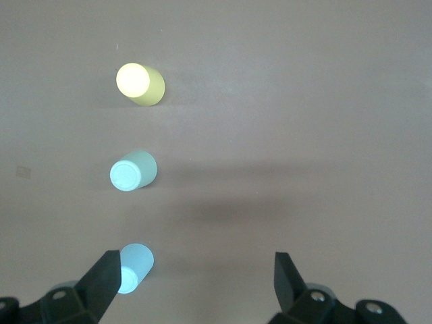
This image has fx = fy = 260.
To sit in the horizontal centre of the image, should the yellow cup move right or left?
right

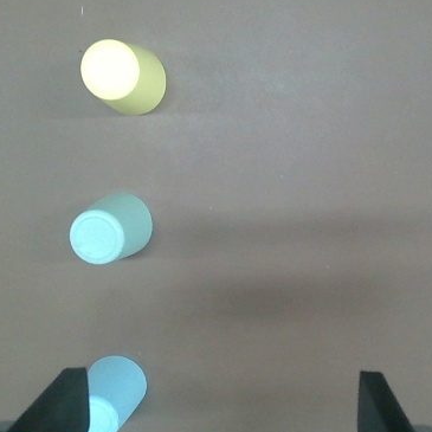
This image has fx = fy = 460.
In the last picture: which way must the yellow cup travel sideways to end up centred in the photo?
right

